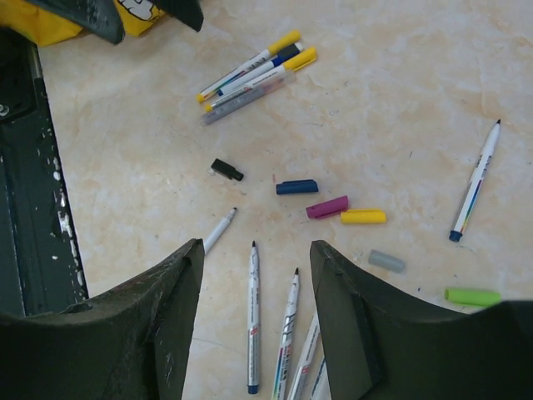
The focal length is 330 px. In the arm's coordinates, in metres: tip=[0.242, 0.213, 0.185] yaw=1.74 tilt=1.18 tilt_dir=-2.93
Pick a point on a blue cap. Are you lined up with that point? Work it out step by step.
Blue cap: at (308, 185)
Going straight down, the gripper lands at: (278, 277)
Gap right in the image ≈ 0.032 m
Gap up in the image ≈ 0.088 m
Image right, in the arm's axes = (cos(yaw), sin(yaw)) = (cos(1.74), sin(1.74)) = (-0.168, 0.986)
Image up, in the arm's axes = (-sin(yaw), cos(yaw)) = (-0.986, -0.168)
Move = gap right × image right + gap up × image up = 0.032 × (-0.168, 0.986) + 0.088 × (-0.986, -0.168) = (-0.092, 0.017) m
Goal = tip + move = (0.242, 0.213) + (-0.092, 0.017) = (0.150, 0.230) m
Distance to move = √((-0.092)² + 0.017²) = 0.094 m
Lined up (within 0.02 m)? 0.094 ≥ 0.02, so no
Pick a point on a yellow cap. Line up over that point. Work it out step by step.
Yellow cap: at (352, 216)
Going straight down, the gripper lands at: (278, 277)
Gap right in the image ≈ 0.072 m
Gap up in the image ≈ 0.056 m
Image right, in the arm's axes = (cos(yaw), sin(yaw)) = (cos(1.74), sin(1.74)) = (-0.168, 0.986)
Image up, in the arm's axes = (-sin(yaw), cos(yaw)) = (-0.986, -0.168)
Move = gap right × image right + gap up × image up = 0.072 × (-0.168, 0.986) + 0.056 × (-0.986, -0.168) = (-0.067, 0.062) m
Goal = tip + move = (0.242, 0.213) + (-0.067, 0.062) = (0.175, 0.275) m
Distance to move = √((-0.067)² + 0.062²) = 0.091 m
Lined up before the move (within 0.02 m)? 0.091 ≥ 0.02, so no
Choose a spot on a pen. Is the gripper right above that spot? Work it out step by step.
Pen: at (480, 171)
Going straight down, the gripper lands at: (278, 277)
Gap right in the image ≈ 0.197 m
Gap up in the image ≈ 0.096 m
Image right, in the arm's axes = (cos(yaw), sin(yaw)) = (cos(1.74), sin(1.74)) = (-0.168, 0.986)
Image up, in the arm's axes = (-sin(yaw), cos(yaw)) = (-0.986, -0.168)
Move = gap right × image right + gap up × image up = 0.197 × (-0.168, 0.986) + 0.096 × (-0.986, -0.168) = (-0.128, 0.178) m
Goal = tip + move = (0.242, 0.213) + (-0.128, 0.178) = (0.114, 0.391) m
Distance to move = √((-0.128)² + 0.178²) = 0.219 m
Lined up (within 0.02 m)? 0.219 ≥ 0.02, so no
